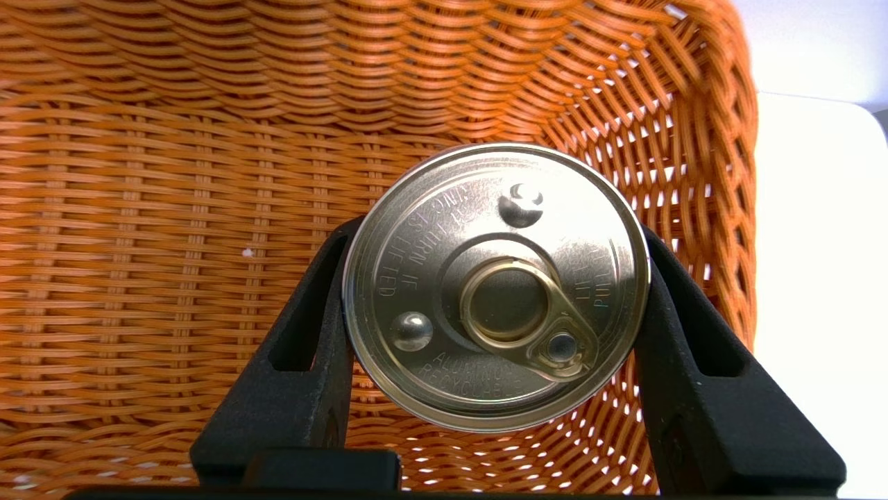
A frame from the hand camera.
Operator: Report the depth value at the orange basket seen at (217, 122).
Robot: About 7.2 in
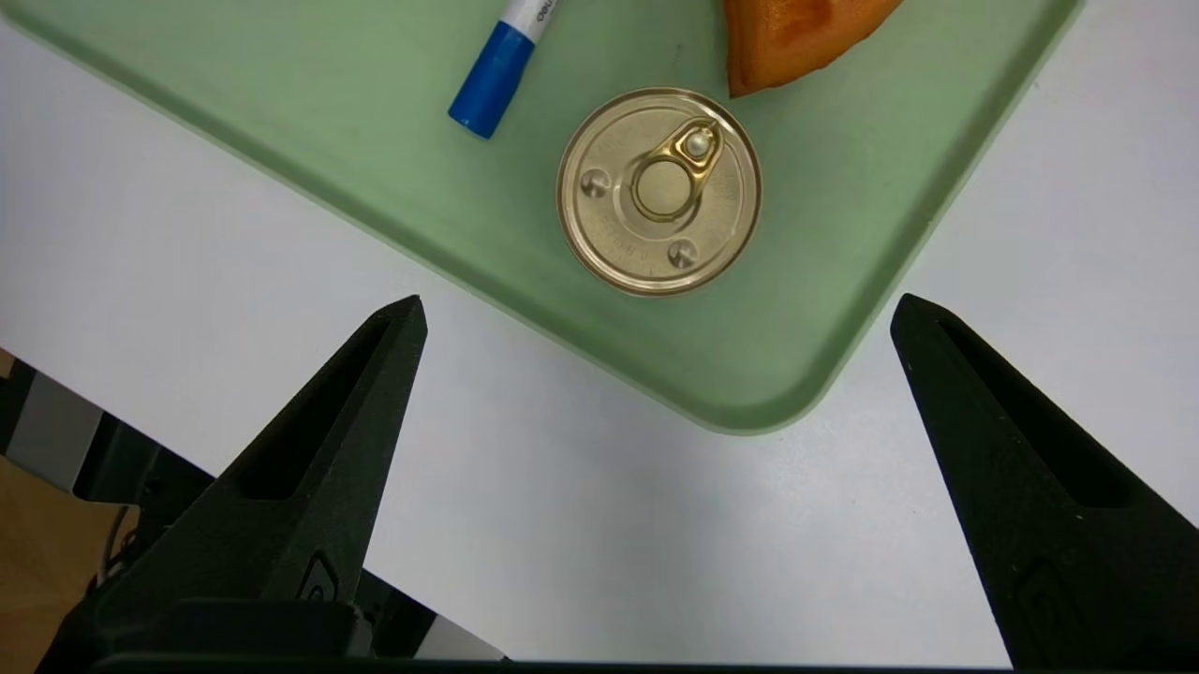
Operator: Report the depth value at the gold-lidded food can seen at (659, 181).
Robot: About 7.7 in
